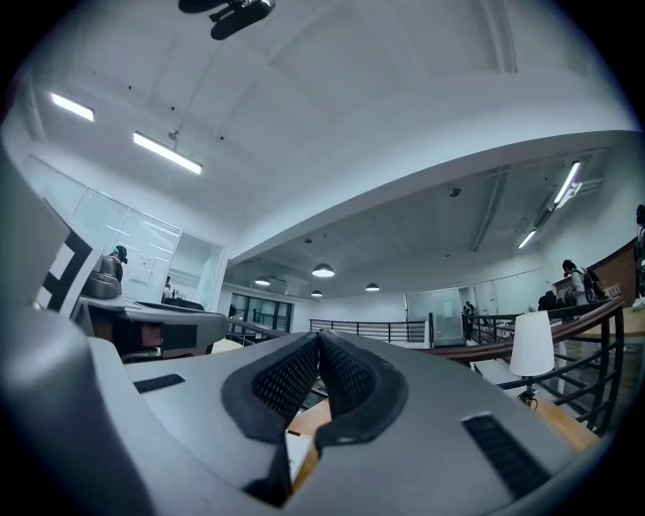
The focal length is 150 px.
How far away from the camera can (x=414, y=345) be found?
472.6cm

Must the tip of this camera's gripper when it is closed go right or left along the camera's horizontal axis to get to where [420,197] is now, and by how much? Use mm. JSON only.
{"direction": "right", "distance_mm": 2033}

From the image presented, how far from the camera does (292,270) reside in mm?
6627

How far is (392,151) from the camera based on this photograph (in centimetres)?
115.6

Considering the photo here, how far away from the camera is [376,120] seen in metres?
1.461

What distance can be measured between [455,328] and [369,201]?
7.000m

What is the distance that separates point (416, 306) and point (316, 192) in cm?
636.2

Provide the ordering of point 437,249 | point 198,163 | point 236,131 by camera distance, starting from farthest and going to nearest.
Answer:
point 437,249 → point 236,131 → point 198,163

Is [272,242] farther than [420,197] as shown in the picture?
No

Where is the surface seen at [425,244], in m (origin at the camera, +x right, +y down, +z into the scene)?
(3.376, -0.334, 4.332)

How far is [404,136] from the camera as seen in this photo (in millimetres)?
1119

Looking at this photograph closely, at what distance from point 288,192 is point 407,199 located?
233.4 centimetres

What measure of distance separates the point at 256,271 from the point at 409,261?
614.8cm

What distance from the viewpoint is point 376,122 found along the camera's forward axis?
4.760ft

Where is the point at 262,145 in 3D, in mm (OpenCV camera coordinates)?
(-1004, -1873, 2183)

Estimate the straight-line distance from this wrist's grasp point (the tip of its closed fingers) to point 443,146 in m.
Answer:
1.490

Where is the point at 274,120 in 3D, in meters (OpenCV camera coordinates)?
(-0.703, -2.034, 1.801)

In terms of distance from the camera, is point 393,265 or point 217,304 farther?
point 393,265

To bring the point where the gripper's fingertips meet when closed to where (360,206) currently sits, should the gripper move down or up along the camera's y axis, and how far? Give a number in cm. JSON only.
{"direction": "up", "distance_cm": 49.9}

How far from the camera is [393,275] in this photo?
589.6cm

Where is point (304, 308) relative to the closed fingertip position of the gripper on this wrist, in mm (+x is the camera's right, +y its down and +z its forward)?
(-877, 2897, 7861)

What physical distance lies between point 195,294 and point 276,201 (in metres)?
3.652

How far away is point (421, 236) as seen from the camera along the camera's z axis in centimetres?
395.7

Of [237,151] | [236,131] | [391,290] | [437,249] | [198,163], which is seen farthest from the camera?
[391,290]

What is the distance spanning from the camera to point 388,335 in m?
5.398

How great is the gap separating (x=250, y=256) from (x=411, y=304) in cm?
636.7
